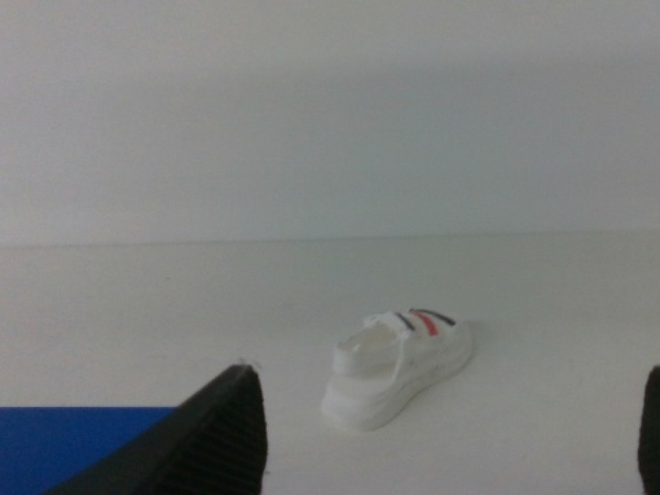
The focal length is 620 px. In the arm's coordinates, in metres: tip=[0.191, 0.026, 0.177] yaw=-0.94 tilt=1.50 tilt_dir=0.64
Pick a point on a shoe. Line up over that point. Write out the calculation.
Shoe: at (395, 363)
Spot straight below the gripper: below the image
Error right in the image ≈ -0.031 m
Error up in the image ≈ 0.258 m
Image right, in the arm's axes = (cos(yaw), sin(yaw)) = (cos(-0.94), sin(-0.94)) = (0.590, -0.808)
Image up, in the arm's axes = (-sin(yaw), cos(yaw)) = (0.808, 0.590)
Move = error right * image right + error up * image up = -0.031 * (0.590, -0.808) + 0.258 * (0.808, 0.590) = (0.190, 0.177) m
Goal = tip + move = (0.191, 0.026) + (0.190, 0.177) = (0.381, 0.203) m
Distance to move = sqrt(0.190^2 + 0.177^2) = 0.260 m
Lined up before the move (within 0.02 m)? 0.260 >= 0.02, so no
